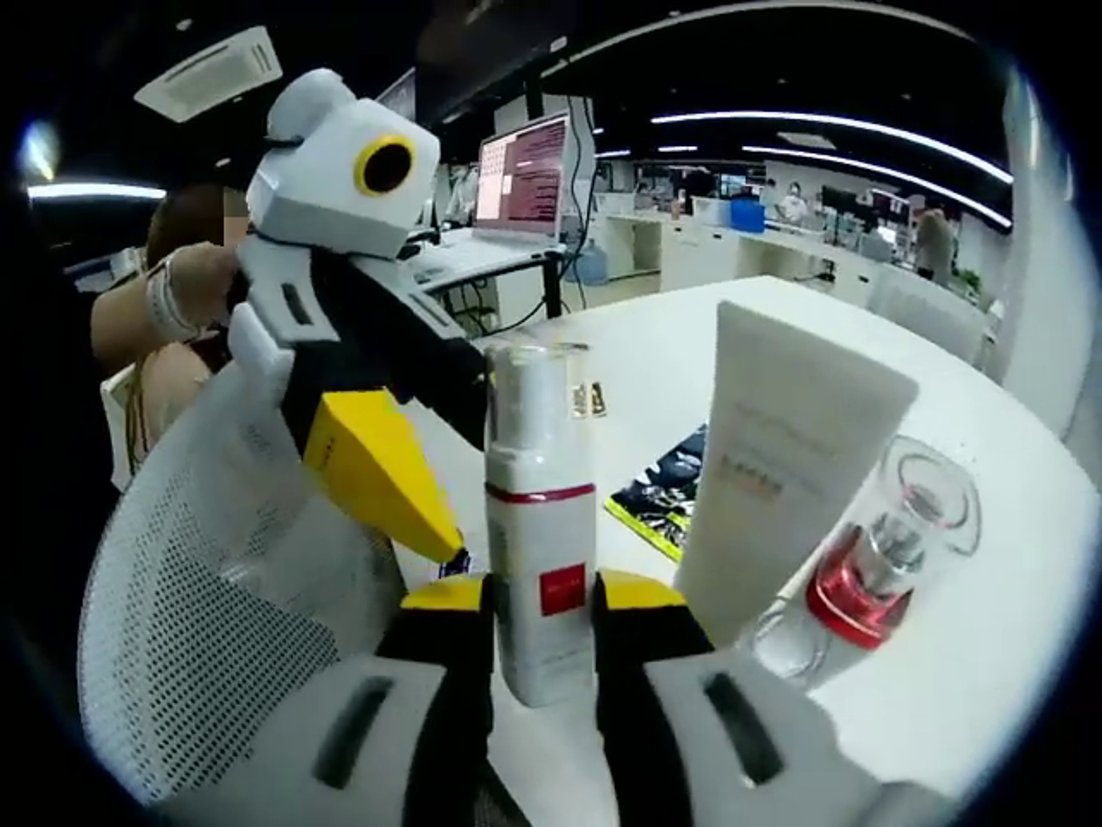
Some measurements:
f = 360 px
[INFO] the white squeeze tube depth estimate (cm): 8.4
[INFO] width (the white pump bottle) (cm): 3.0
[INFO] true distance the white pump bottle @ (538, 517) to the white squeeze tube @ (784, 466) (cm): 6.9
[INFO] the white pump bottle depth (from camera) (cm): 9.1
